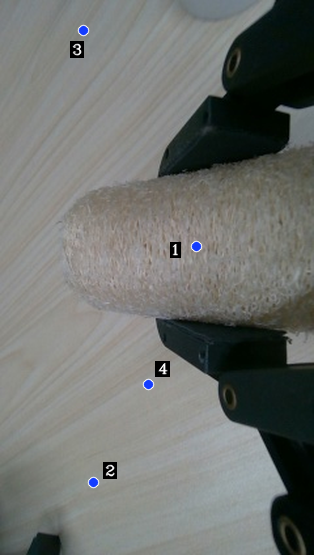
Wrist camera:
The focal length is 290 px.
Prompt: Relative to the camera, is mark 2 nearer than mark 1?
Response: No.

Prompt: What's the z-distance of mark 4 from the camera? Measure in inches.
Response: 6.6 in.

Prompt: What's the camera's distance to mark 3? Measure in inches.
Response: 7.5 in.

